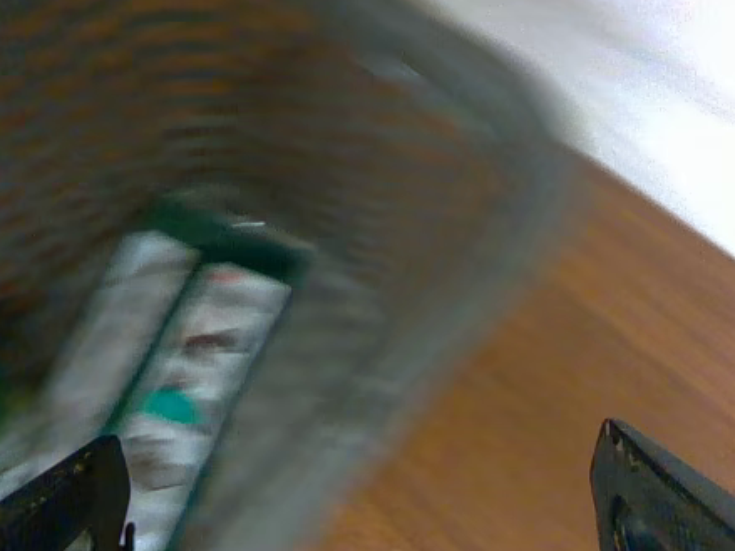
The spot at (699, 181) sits 53 cm from the camera.
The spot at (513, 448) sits 46 cm from the camera.
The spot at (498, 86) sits 25 cm from the camera.
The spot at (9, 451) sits 38 cm from the camera.
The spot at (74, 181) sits 37 cm from the camera.
